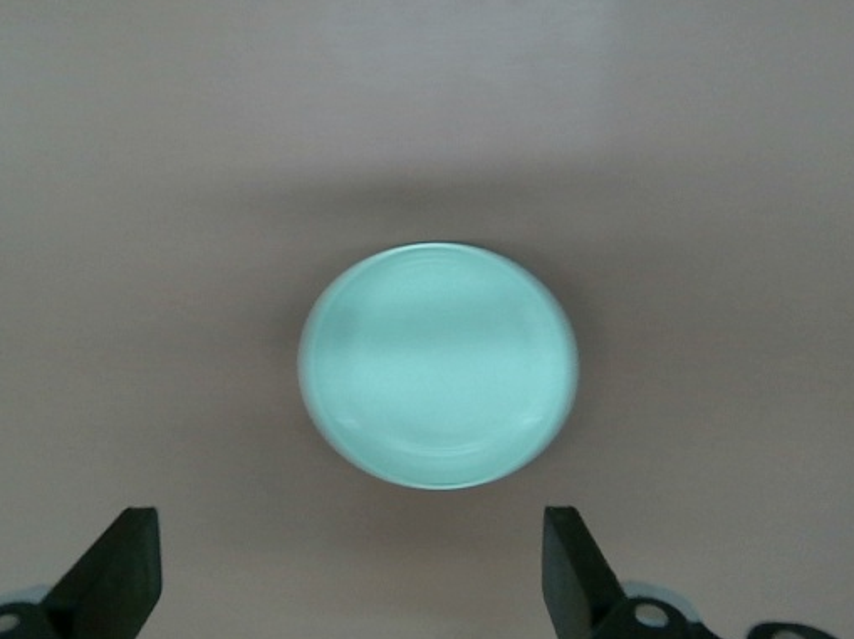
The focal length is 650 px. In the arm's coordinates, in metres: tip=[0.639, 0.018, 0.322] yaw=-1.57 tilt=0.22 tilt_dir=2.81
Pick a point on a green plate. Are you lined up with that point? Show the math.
Green plate: pixel (438, 366)
Where the gripper would land: (412, 227)
Gap right in the picture ≈ 0.020 m
Gap up in the picture ≈ -0.107 m
Picture right, in the arm's axes = (cos(yaw), sin(yaw)) = (cos(-1.57), sin(-1.57)) = (0.001, -1.000)
Picture up, in the arm's axes = (-sin(yaw), cos(yaw)) = (1.000, 0.001)
Move = gap right × picture right + gap up × picture up = 0.020 × (0.001, -1.000) + (-0.107) × (1.000, 0.001) = (-0.107, -0.020) m
Goal = tip + move = (0.639, 0.018) + (-0.107, -0.020) = (0.532, -0.002) m
Distance to move = √((-0.107)² + (-0.020)²) = 0.109 m
Lined up (within 0.02 m)? 0.109 ≥ 0.02, so no
